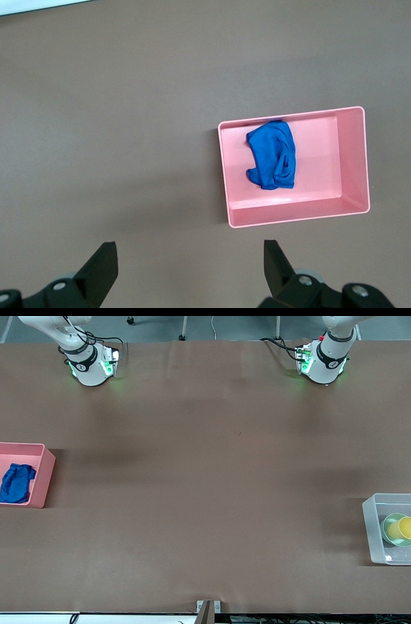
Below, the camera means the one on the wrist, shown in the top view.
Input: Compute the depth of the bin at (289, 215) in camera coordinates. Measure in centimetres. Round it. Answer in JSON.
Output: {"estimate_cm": 59}
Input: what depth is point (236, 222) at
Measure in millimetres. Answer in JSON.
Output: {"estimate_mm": 585}
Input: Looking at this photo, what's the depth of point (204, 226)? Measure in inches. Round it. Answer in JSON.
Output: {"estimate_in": 26}
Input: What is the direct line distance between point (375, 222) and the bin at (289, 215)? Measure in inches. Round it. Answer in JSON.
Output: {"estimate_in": 10}
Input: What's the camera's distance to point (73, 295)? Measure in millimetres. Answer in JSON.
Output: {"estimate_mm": 97}
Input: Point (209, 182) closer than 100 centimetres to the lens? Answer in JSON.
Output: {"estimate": true}
